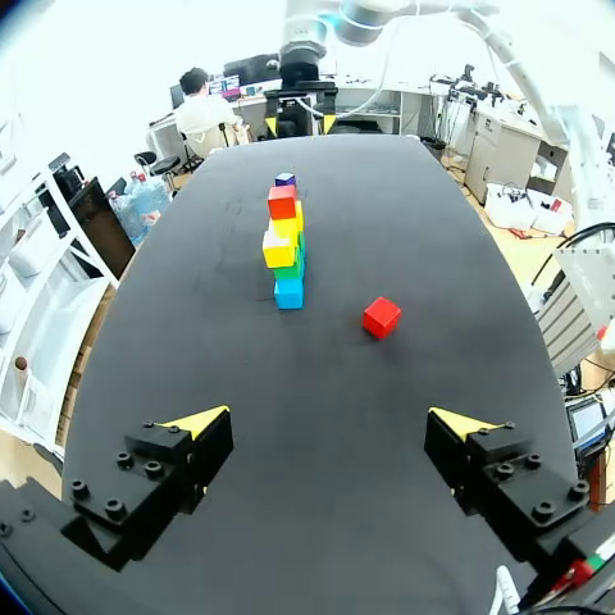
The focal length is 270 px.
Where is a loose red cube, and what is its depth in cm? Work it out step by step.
Location: (382, 318)
Edge pixels: (366, 332), (394, 304)
Apparent span = sqrt((394 - 366)**2 + (332 - 304)**2) = 40 px
Physical span ~ 4.6 cm
Distance from the camera = focal length * physical span / apparent span = 270 * 4.6 / 40 = 31.1 cm
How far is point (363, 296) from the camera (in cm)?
34.4
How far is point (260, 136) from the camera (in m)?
2.400
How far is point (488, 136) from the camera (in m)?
1.427
